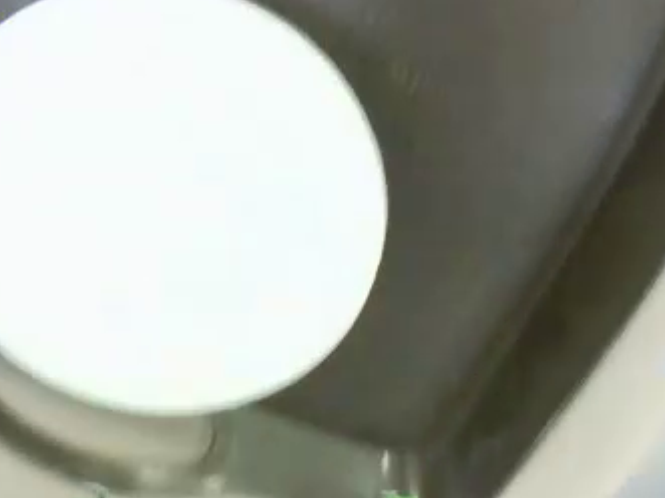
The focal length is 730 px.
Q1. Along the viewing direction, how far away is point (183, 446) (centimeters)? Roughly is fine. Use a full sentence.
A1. The camera sees point (183, 446) at a depth of 25 cm.

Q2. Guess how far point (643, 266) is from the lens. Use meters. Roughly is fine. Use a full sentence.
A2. The distance between the lens and point (643, 266) is 0.21 m.

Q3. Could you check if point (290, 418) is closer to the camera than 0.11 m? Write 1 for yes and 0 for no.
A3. 0

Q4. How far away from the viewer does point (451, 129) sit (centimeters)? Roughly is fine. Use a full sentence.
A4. From the viewpoint of this photo, point (451, 129) is 21 cm away.

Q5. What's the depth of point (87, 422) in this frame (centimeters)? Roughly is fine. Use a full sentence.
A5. The distance between the lens and point (87, 422) is 25 cm.

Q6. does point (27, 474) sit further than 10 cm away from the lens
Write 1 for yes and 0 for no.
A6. 1

